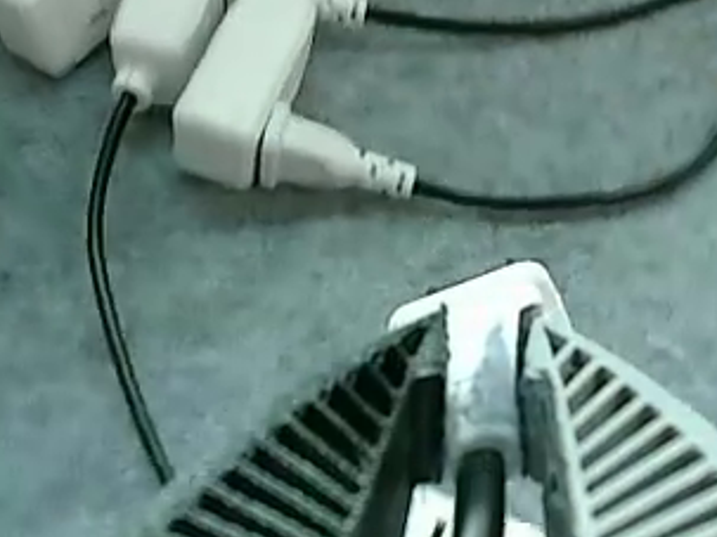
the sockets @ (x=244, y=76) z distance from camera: 0.26 m
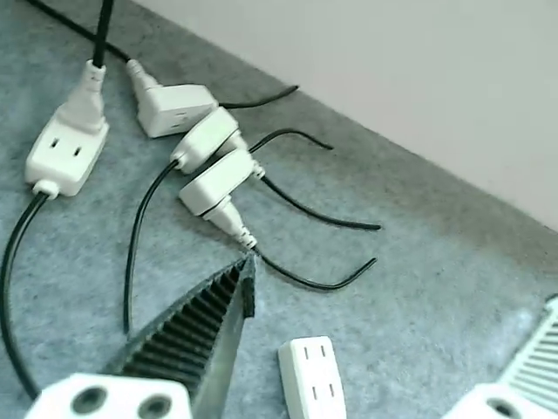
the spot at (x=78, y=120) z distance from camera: 0.22 m
